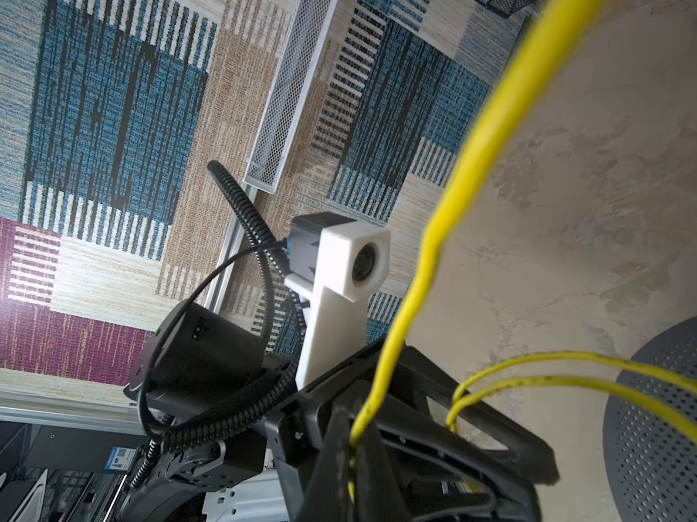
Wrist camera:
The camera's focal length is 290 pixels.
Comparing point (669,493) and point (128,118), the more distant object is point (128,118).
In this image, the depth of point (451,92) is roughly 584 millimeters.
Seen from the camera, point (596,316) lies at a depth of 311 millimeters.
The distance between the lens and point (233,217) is 540 millimeters.
